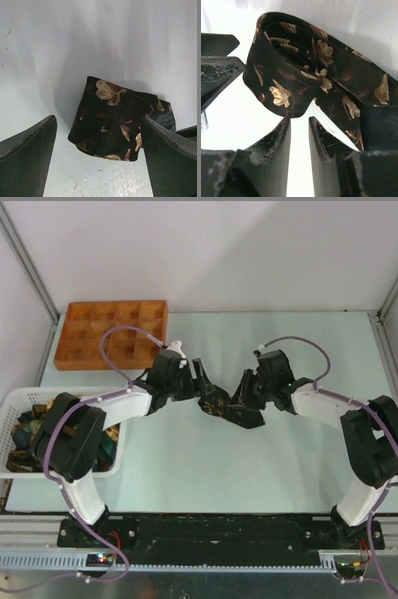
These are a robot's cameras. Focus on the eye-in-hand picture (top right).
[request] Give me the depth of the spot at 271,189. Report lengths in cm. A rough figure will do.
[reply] 7 centimeters
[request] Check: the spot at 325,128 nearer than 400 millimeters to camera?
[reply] yes
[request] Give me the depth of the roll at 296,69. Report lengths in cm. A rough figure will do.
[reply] 14 centimeters
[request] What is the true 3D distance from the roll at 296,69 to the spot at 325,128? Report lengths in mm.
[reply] 98 millimeters
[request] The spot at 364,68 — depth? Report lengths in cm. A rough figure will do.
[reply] 15 centimeters
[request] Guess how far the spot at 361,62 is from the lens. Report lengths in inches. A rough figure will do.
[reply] 6 inches
